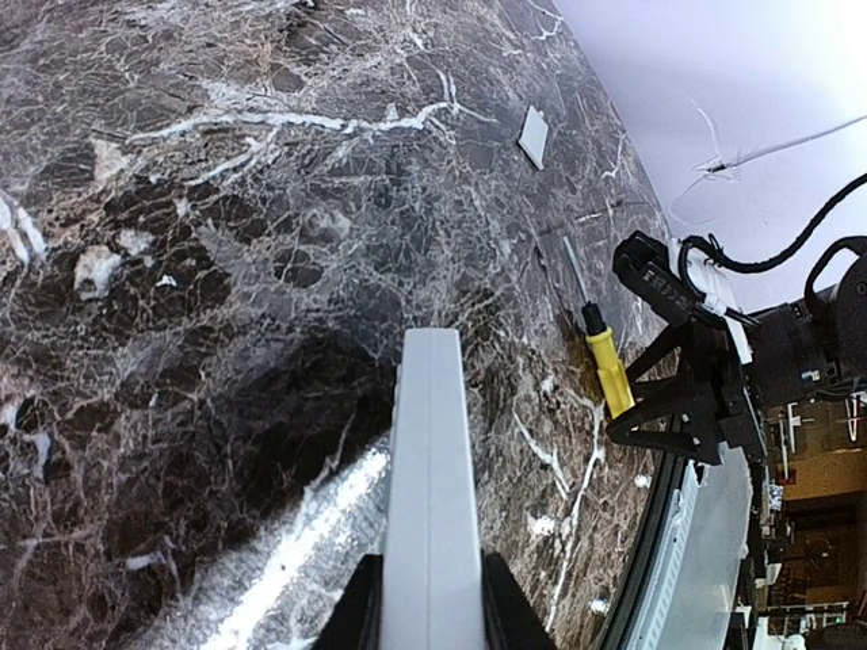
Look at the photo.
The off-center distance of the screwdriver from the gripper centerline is 4.5 inches right.
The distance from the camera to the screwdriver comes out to 11.4 inches.
